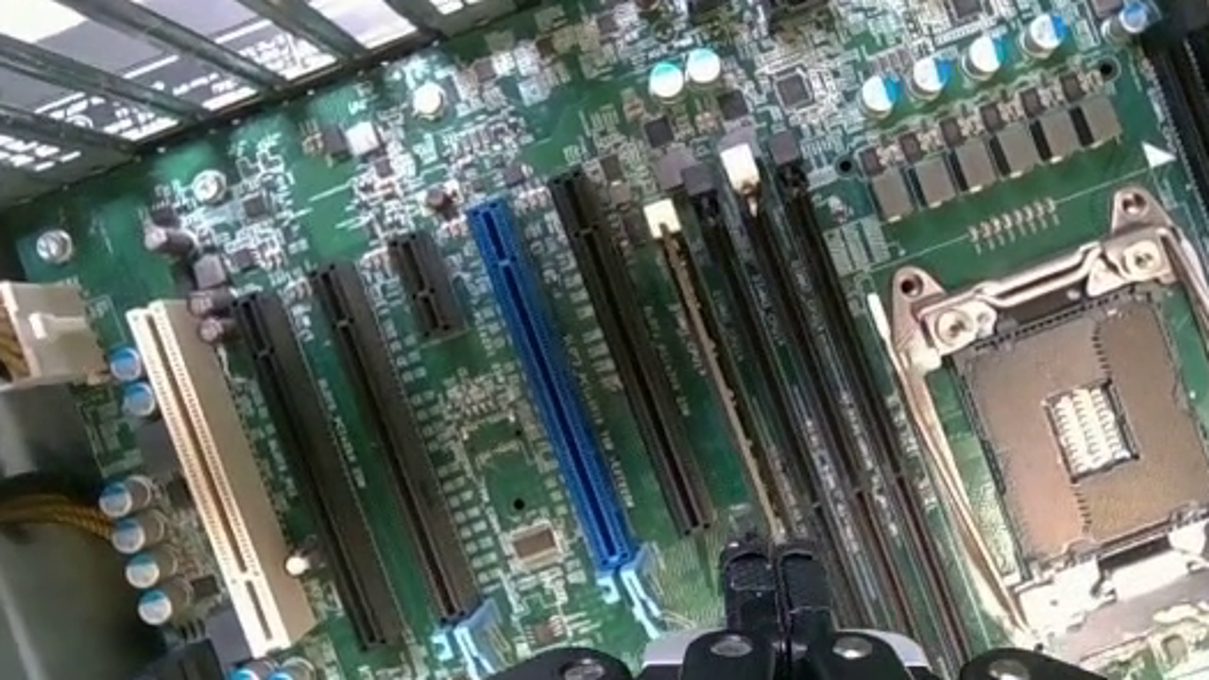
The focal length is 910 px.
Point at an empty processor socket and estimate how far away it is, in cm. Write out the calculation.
Position in the image: (1097, 427)
Opposite edges: (1051, 321), (1129, 545)
Apparent size = sqrt((1129 - 1051)^2 + (545 - 321)^2) = 237 px
Actual size ≈ 5.6 cm
Depth = focal length * actual size / apparent size = 910 * 5.6 / 237 = 21.5 cm
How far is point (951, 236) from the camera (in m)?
0.22
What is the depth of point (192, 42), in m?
0.18
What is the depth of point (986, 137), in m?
0.21
